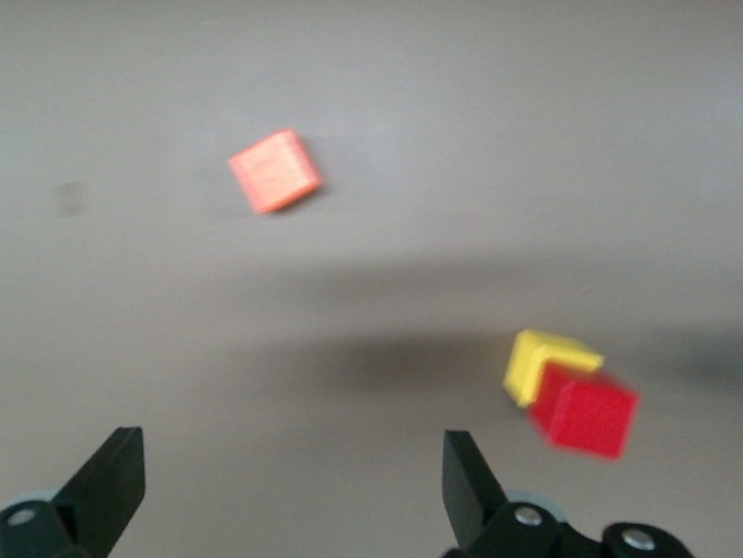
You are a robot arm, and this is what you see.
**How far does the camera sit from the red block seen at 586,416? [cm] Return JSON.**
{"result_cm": 34.3}

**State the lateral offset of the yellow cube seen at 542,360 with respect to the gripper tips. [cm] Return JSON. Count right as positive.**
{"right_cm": 17.9}

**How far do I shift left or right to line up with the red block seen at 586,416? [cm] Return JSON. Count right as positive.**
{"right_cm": 18.6}

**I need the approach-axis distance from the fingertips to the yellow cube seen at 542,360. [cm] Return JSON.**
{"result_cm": 23.0}

